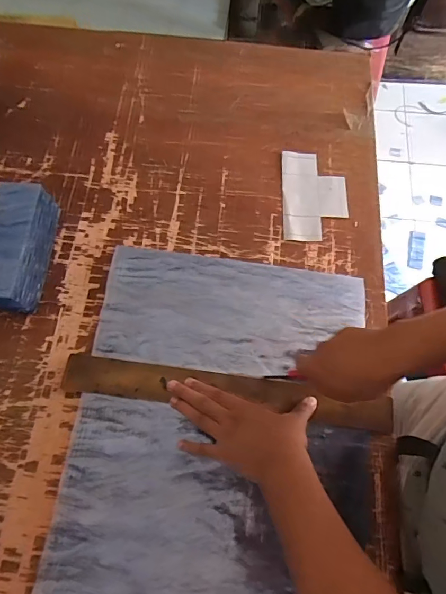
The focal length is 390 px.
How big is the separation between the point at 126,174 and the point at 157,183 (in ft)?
0.178

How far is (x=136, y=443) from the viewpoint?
50.1 cm

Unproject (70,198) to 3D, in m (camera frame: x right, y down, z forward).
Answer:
(-0.245, -0.158, 0.634)

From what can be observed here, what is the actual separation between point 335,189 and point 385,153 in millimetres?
1416

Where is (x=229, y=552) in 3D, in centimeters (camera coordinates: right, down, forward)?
(0.7, 30.2, 46.6)

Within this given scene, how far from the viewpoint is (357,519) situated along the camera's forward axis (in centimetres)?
49.8

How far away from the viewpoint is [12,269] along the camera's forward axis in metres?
0.518

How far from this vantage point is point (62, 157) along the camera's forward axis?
0.662m

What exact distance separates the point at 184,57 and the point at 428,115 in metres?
1.645

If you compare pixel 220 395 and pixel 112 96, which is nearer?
pixel 220 395

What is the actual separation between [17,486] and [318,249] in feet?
1.722

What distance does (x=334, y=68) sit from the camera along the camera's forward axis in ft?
2.463

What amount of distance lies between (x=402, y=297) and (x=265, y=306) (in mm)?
617

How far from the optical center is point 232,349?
0.548 m

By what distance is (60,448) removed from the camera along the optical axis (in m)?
0.500

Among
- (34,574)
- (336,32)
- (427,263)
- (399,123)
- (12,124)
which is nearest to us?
(34,574)

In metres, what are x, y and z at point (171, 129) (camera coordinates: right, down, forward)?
(-0.091, -0.295, 0.693)

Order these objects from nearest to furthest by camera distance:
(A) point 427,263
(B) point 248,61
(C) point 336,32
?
(B) point 248,61 < (C) point 336,32 < (A) point 427,263

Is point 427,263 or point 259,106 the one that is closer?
point 259,106

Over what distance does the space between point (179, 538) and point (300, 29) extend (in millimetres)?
1508

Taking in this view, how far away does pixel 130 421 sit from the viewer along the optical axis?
51.2cm

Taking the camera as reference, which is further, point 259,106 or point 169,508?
point 259,106

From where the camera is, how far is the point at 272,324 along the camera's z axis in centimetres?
56.3
